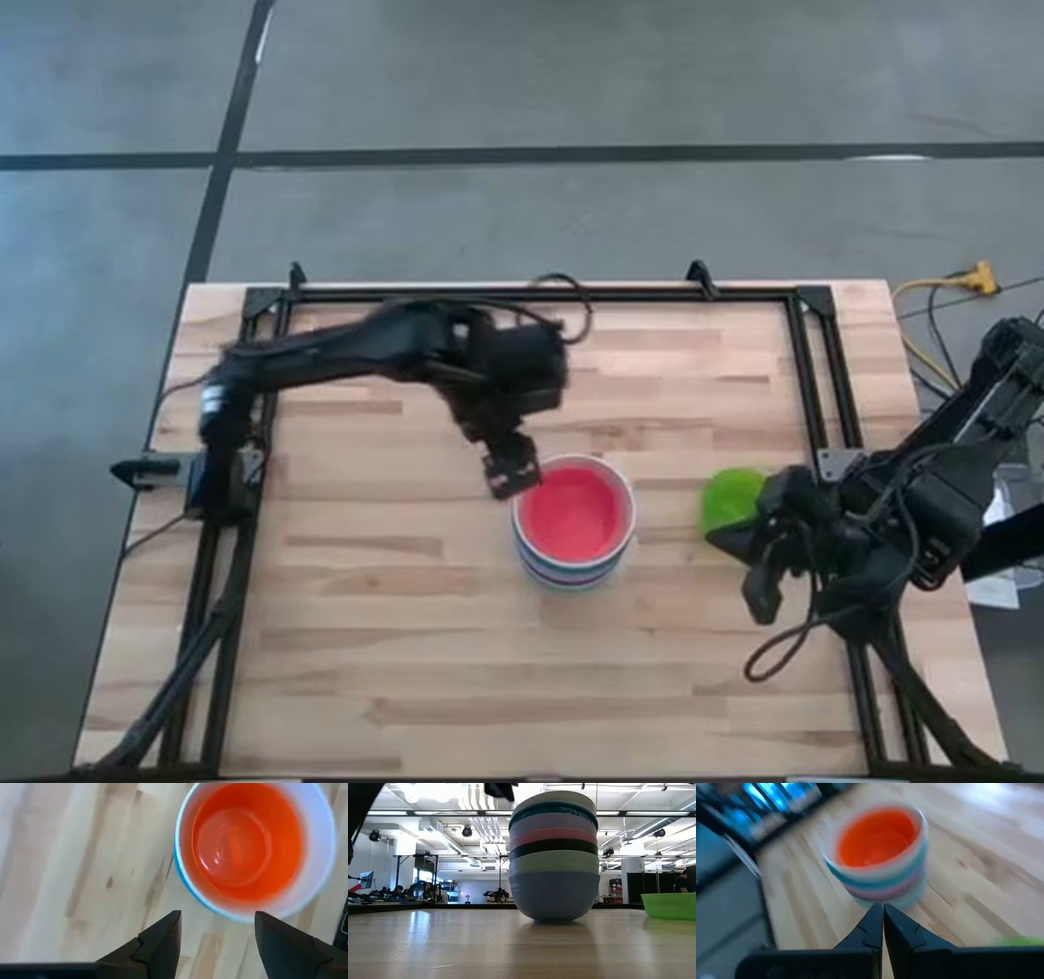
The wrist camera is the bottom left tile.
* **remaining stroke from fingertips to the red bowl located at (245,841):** 15.8 centimetres
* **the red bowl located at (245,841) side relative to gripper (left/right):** right
